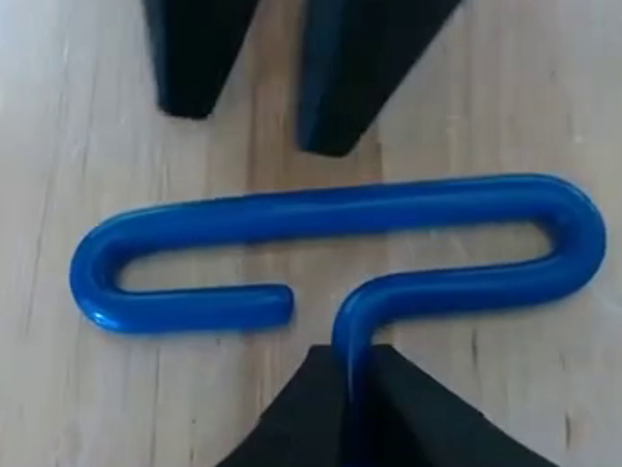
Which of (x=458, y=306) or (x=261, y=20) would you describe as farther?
(x=261, y=20)

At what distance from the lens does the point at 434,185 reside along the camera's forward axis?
0.106 m

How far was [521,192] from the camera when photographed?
0.103 metres

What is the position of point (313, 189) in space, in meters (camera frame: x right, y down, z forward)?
(0.001, -0.008, 0.110)

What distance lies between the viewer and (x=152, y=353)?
0.337ft

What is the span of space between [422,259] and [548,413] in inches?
1.30

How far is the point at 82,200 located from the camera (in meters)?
0.115

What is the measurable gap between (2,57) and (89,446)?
88 millimetres

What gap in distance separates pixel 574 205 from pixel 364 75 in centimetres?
4.4

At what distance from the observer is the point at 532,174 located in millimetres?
105

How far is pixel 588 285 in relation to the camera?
0.100 m

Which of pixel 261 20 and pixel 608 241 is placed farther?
pixel 261 20

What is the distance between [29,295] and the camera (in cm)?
10.9

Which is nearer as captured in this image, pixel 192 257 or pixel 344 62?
pixel 344 62

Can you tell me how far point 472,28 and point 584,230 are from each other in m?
0.048

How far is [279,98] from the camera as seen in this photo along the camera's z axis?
12.0 cm

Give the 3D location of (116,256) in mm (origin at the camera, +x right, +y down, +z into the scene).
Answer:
(-36, 4, 108)

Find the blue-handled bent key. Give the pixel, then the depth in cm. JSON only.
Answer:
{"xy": [339, 210], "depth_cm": 10.6}
